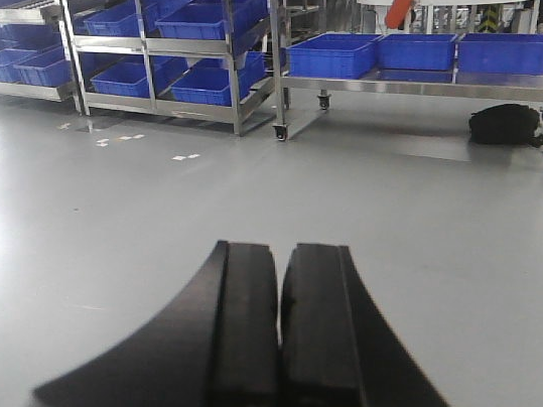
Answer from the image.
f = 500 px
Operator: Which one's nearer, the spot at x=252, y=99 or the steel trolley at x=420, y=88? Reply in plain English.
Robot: the steel trolley at x=420, y=88
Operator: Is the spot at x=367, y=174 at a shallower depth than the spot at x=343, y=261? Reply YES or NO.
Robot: NO
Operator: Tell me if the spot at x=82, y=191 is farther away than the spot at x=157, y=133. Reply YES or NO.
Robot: NO
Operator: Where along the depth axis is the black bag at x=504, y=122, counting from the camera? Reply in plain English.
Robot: Around 256 cm.
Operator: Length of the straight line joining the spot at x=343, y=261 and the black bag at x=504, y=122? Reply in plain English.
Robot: Approximately 276 cm.
